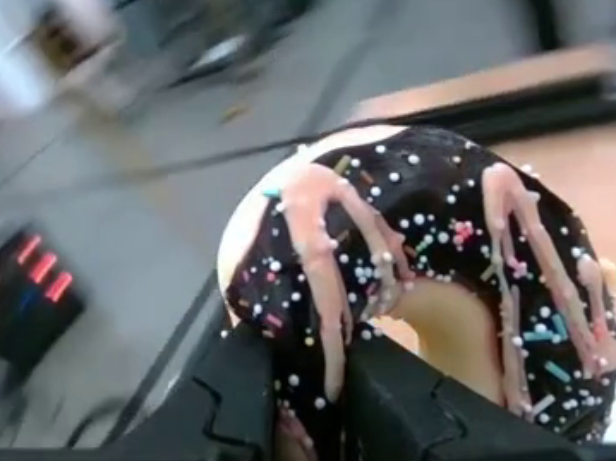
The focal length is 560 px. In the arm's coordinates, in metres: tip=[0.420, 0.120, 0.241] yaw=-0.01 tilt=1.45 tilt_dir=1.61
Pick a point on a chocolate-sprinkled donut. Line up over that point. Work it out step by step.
Chocolate-sprinkled donut: pixel (422, 278)
Going straight down, the gripper lands at: (292, 323)
Gap right in the image ≈ 0.026 m
Gap up in the image ≈ -0.007 m (measured in the arm's xy plane; from this camera angle, the point appears above the landing spot)
Image right, in the arm's axes = (cos(yaw), sin(yaw)) = (cos(-0.01), sin(-0.01)) = (1.000, -0.010)
Image up, in the arm's axes = (-sin(yaw), cos(yaw)) = (0.010, 1.000)
Move = gap right · image right + gap up · image up = 0.026 · (1.000, -0.010) + (-0.007) · (0.010, 1.000) = (0.026, -0.007) m
Target = tip + move = (0.420, 0.120) + (0.026, -0.007) = (0.446, 0.113) m
Distance to move = √(0.026² + (-0.007)²) = 0.027 m
Lined up before moving (within 0.02 m)? 0.027 ≥ 0.02, so no
